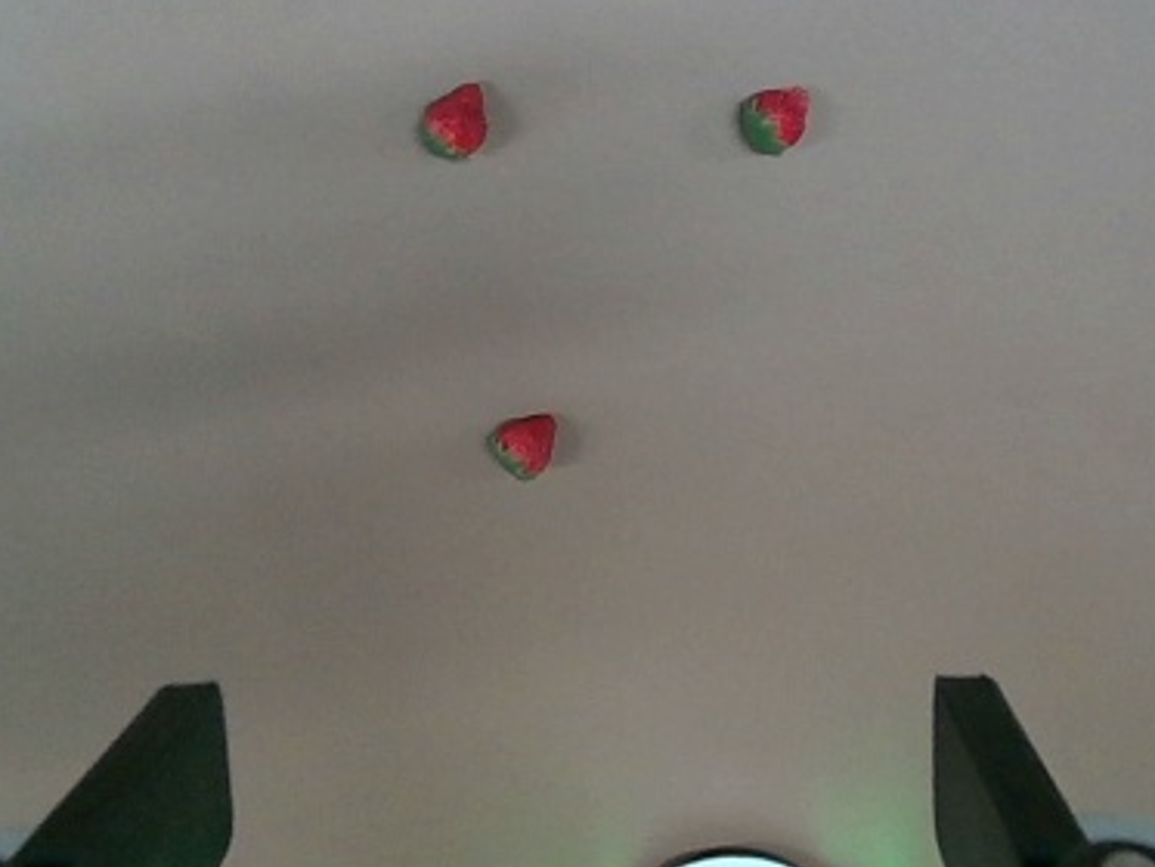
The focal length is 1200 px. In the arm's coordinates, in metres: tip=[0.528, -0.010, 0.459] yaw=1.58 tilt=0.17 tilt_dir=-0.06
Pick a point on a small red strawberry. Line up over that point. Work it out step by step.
Small red strawberry: at (456, 119)
Spot straight below the gripper: (641, 120)
Offset right in the image ≈ -0.090 m
Offset up in the image ≈ 0.005 m
Image right, in the arm's axes = (cos(yaw), sin(yaw)) = (cos(1.58), sin(1.58)) = (-0.009, 1.000)
Image up, in the arm's axes = (-sin(yaw), cos(yaw)) = (-1.000, -0.009)
Move = offset right · image right + offset up · image up = -0.090 · (-0.009, 1.000) + 0.005 · (-1.000, -0.009) = (-0.004, -0.090) m
Target = tip + move = (0.528, -0.010) + (-0.004, -0.090) = (0.524, -0.100) m
Distance to move = √((-0.004)² + (-0.090)²) = 0.090 m
Lined up to begin with (within 0.02 m)? 0.090 ≥ 0.02, so no
